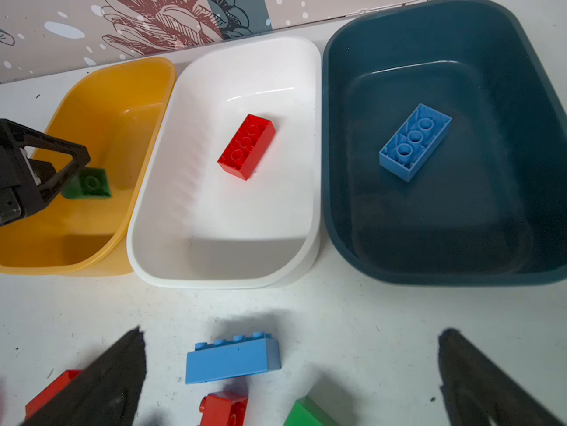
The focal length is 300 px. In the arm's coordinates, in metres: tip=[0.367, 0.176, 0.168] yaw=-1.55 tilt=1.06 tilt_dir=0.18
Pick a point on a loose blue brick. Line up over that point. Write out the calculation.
Loose blue brick: pixel (232, 360)
Going straight down, the gripper lands at: (347, 362)
Gap right in the picture ≈ -0.079 m
Gap up in the picture ≈ 0.002 m
Picture right, in the arm's axes = (cos(yaw), sin(yaw)) = (cos(-1.55), sin(-1.55)) = (0.021, -1.000)
Picture up, in the arm's axes = (-sin(yaw), cos(yaw)) = (1.000, 0.021)
Move = gap right × picture right + gap up × picture up = -0.079 × (0.021, -1.000) + 0.002 × (1.000, 0.021) = (0.000, 0.079) m
Goal = tip + move = (0.367, 0.176) + (0.000, 0.079) = (0.367, 0.255) m
Distance to move = √(0.000² + 0.079²) = 0.079 m
Lined up before the move (within 0.02 m)? 0.079 ≥ 0.02, so no
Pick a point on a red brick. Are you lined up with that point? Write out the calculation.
Red brick: pixel (222, 415)
Going straight down, the gripper lands at: (347, 362)
Gap right in the picture ≈ -0.084 m
Gap up in the picture ≈ -0.028 m
Picture right, in the arm's axes = (cos(yaw), sin(yaw)) = (cos(-1.55), sin(-1.55)) = (0.021, -1.000)
Picture up, in the arm's axes = (-sin(yaw), cos(yaw)) = (1.000, 0.021)
Move = gap right × picture right + gap up × picture up = -0.084 × (0.021, -1.000) + (-0.028) × (1.000, 0.021) = (-0.030, 0.083) m
Goal = tip + move = (0.367, 0.176) + (-0.030, 0.083) = (0.337, 0.259) m
Distance to move = √((-0.030)² + 0.083²) = 0.088 m
Lined up (within 0.02 m)? 0.088 ≥ 0.02, so no
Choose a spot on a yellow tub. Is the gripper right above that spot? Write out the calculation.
Yellow tub: pixel (127, 79)
Going straight down, the gripper lands at: (347, 362)
Gap right in the picture ≈ -0.246 m
Gap up in the picture ≈ 0.300 m
Picture right, in the arm's axes = (cos(yaw), sin(yaw)) = (cos(-1.55), sin(-1.55)) = (0.021, -1.000)
Picture up, in the arm's axes = (-sin(yaw), cos(yaw)) = (1.000, 0.021)
Move = gap right × picture right + gap up × picture up = -0.246 × (0.021, -1.000) + 0.300 × (1.000, 0.021) = (0.295, 0.252) m
Goal = tip + move = (0.367, 0.176) + (0.295, 0.252) = (0.662, 0.428) m
Distance to move = √(0.295² + 0.252²) = 0.388 m
Lined up (within 0.02 m)? 0.388 ≥ 0.02, so no
